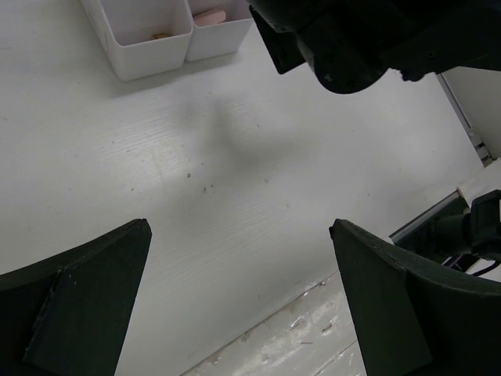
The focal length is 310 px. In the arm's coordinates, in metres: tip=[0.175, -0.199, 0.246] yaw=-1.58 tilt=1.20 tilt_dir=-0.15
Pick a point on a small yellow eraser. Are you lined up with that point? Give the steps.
Small yellow eraser: pixel (214, 16)
Where the gripper would land if lowered vertically: (178, 259)
Error right in the picture ≈ 0.021 m
Error up in the picture ≈ 0.321 m
Picture right, in the arm's axes = (cos(yaw), sin(yaw)) = (cos(-1.58), sin(-1.58)) = (-0.009, -1.000)
Picture up, in the arm's axes = (-sin(yaw), cos(yaw)) = (1.000, -0.009)
Move = error right · picture right + error up · picture up = 0.021 · (-0.009, -1.000) + 0.321 · (1.000, -0.009) = (0.321, -0.024) m
Target = tip + move = (0.175, -0.199) + (0.321, -0.024) = (0.496, -0.223) m
Length of the move = √(0.321² + (-0.024)²) = 0.322 m
Lined up (within 0.02 m)? 0.322 ≥ 0.02, so no
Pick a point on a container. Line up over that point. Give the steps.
Container: pixel (218, 39)
Where the gripper would land if lowered vertically: (178, 259)
Error right in the picture ≈ 0.026 m
Error up in the picture ≈ 0.285 m
Picture right, in the arm's axes = (cos(yaw), sin(yaw)) = (cos(-1.58), sin(-1.58)) = (-0.009, -1.000)
Picture up, in the arm's axes = (-sin(yaw), cos(yaw)) = (1.000, -0.009)
Move = error right · picture right + error up · picture up = 0.026 · (-0.009, -1.000) + 0.285 · (1.000, -0.009) = (0.285, -0.029) m
Target = tip + move = (0.175, -0.199) + (0.285, -0.029) = (0.460, -0.228) m
Length of the move = √(0.285² + (-0.029)²) = 0.286 m
Already lined up (within 0.02 m)? 0.286 ≥ 0.02, so no
